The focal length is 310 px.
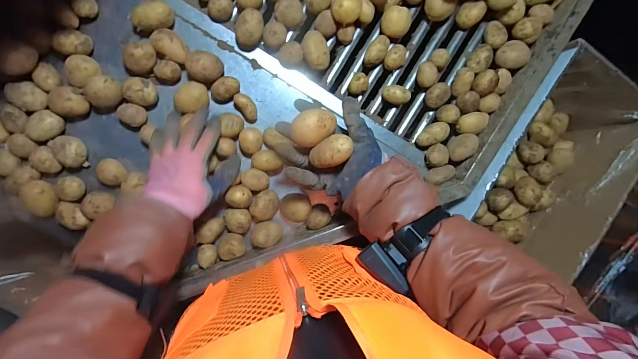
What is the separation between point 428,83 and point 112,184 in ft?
1.771

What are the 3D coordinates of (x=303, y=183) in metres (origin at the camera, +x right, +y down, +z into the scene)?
(-0.021, 0.005, 0.423)

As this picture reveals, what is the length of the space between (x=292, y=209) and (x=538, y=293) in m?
0.326

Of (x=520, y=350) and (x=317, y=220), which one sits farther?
(x=317, y=220)

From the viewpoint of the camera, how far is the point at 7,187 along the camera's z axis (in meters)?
0.472

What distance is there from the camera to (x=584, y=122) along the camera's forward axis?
0.670m

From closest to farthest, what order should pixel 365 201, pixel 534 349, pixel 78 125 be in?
pixel 534 349 → pixel 365 201 → pixel 78 125

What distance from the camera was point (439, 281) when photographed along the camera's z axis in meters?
0.327

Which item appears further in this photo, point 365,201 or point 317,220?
point 317,220

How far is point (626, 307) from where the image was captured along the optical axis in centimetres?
148.4

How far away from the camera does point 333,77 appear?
526 millimetres

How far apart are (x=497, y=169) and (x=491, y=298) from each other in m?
0.292

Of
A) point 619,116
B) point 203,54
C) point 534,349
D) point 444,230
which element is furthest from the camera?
point 619,116

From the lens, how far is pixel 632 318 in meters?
1.448

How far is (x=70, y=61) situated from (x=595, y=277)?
1158mm

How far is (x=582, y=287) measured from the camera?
76.2 centimetres

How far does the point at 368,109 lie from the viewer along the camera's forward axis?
1.760ft

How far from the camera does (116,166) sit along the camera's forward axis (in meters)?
0.484

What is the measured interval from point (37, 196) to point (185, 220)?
0.833 feet

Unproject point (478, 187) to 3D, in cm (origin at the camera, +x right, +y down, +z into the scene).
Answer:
(27.9, 1.5, 53.5)

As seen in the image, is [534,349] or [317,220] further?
[317,220]

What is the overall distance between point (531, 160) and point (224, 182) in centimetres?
63.7

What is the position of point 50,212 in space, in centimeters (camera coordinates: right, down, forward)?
(-41.4, 5.1, 47.2)
